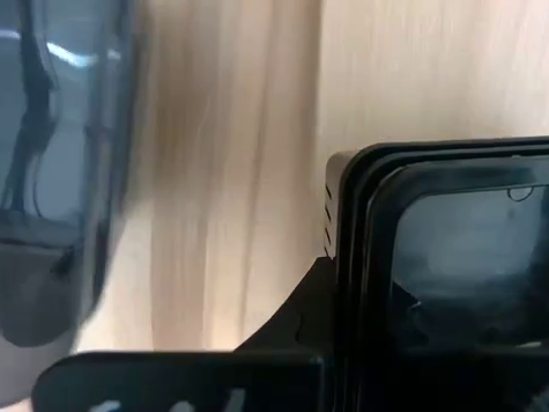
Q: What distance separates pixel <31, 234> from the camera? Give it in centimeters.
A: Its depth is about 18.2 cm.
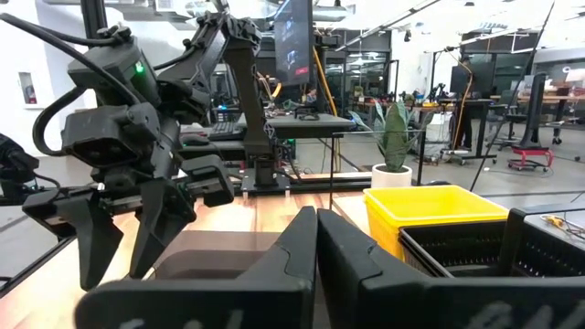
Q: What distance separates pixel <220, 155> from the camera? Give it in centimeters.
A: Its depth is about 107.5 cm.
